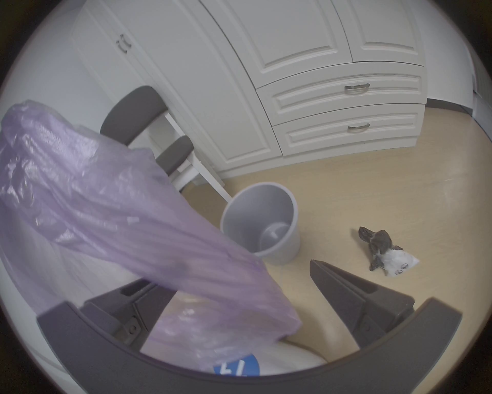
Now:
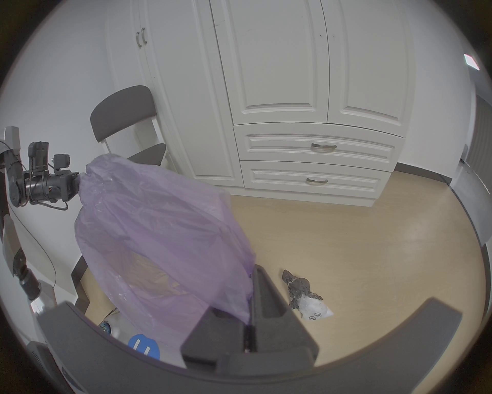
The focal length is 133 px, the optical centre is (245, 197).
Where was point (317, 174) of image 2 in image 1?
[357, 119]
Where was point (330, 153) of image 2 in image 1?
[365, 93]
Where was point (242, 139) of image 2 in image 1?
[270, 101]
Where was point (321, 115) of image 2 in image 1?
[345, 55]
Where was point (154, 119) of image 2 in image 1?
[166, 114]
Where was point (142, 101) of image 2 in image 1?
[148, 100]
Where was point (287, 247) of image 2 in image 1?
[350, 205]
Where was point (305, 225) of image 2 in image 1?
[360, 177]
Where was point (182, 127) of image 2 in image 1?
[198, 112]
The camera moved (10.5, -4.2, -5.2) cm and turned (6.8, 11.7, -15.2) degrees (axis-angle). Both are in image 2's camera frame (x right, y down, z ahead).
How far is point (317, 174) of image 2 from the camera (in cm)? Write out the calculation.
In image 1: (357, 119)
Lens distortion: too large to triangulate
Estimated depth ≈ 60.0 cm
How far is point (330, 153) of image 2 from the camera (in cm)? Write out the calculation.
In image 1: (365, 93)
Lens distortion: too large to triangulate
Estimated depth ≈ 51.3 cm
